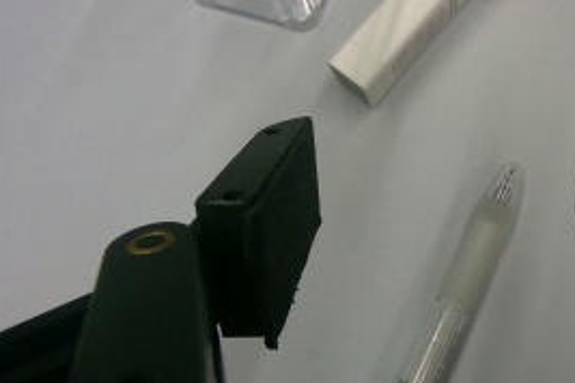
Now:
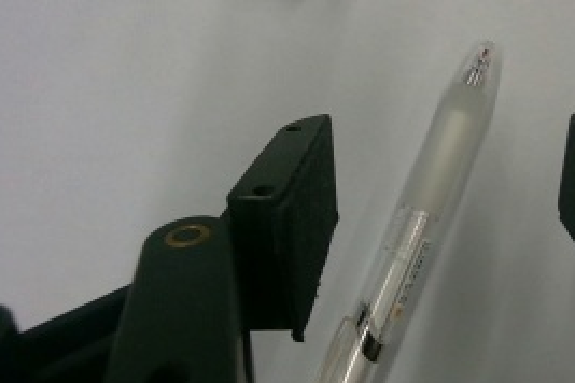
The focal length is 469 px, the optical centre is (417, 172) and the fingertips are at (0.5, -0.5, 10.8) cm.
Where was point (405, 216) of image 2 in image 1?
[441, 308]
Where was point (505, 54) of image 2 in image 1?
[528, 174]
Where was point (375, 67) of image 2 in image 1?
[419, 178]
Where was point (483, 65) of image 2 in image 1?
[509, 183]
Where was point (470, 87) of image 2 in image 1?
[499, 202]
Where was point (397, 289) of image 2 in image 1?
[431, 371]
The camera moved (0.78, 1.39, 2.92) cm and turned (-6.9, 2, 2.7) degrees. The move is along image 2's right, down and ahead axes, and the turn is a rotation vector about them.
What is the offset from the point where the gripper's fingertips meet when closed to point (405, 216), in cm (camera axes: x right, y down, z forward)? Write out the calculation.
Same point in image 1: (441, 308)
Lens distortion: small
With the camera's turn undone = (441, 308) rotated by (6.9, -2, -2.7) degrees = (429, 248)
Parallax in y = 248 - 216 = 32 px
Pixels from centre = 248 - 172 = 76 px
Depth = (focal length × move down - pixels from centre × move ahead) / parallax = (469 × 1.39 - 76 × 2.92) / 32 = (651.91 - 221.92) / 32 = 429.99 / 32 = 13.4 cm
Right of the camera = (x - centre x) × depth / focal length = (405 - 417) × 13.4 / 469 = -0.3 cm
Down from the camera = (y - centre y) × depth / focal length = (216 - 172) × 13.4 / 469 = 1.3 cm
Offset = (right, down, depth) - fingertips = (-0.3, 1.3, 13.4) - (0.5, -0.5, 10.8) = (-0.8, 1.8, 2.6) cm
If I closed now, would that point be between the fingertips? no
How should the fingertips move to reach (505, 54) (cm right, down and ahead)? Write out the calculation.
Same point in image 1: (528, 174)
Lens distortion: small
With the camera's turn undone = (528, 174) rotated by (6.9, -2, -2.7) degrees = (510, 113)
Parallax in y = 113 - 54 = 59 px
Pixels from centre = 113 - 172 = -59 px
Depth = (focal length × move down - pixels from centre × move ahead) / parallax = (469 × 1.39 - (-59) × 2.92) / 59 = (651.91 - (-172.28)) / 59 = 824.19 / 59 = 14.0 cm
Right of the camera = (x - centre x) × depth / focal length = (505 - 417) × 14.0 / 469 = 2.6 cm
Down from the camera = (y - centre y) × depth / focal length = (54 - 172) × 14.0 / 469 = -3.5 cm
Offset = (right, down, depth) - fingertips = (2.6, -3.5, 14.0) - (0.5, -0.5, 10.8) = (2.1, -3.0, 3.2) cm
If I closed now, would that point be between the fingertips? no
